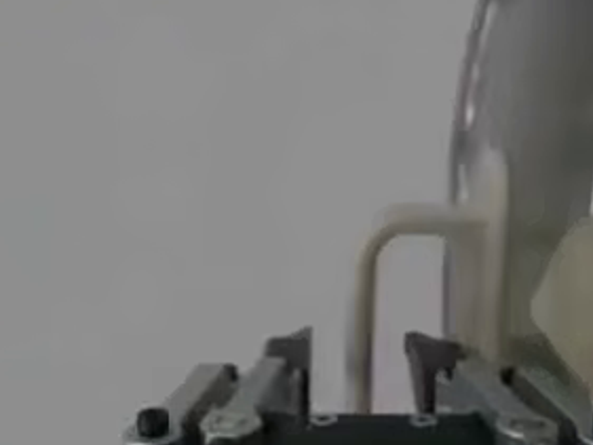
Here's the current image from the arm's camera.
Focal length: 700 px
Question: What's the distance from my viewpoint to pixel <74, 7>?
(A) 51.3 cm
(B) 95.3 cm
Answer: A

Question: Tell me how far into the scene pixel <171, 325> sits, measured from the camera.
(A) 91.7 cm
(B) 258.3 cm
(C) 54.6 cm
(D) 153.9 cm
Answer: C

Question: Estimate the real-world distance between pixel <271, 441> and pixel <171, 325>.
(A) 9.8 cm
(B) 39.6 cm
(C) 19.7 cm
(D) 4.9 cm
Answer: B

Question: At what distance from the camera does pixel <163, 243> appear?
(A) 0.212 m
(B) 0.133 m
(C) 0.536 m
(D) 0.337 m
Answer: C

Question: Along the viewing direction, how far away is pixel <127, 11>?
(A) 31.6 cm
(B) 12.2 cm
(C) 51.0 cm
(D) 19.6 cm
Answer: C

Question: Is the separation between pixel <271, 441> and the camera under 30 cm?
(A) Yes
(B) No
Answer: A

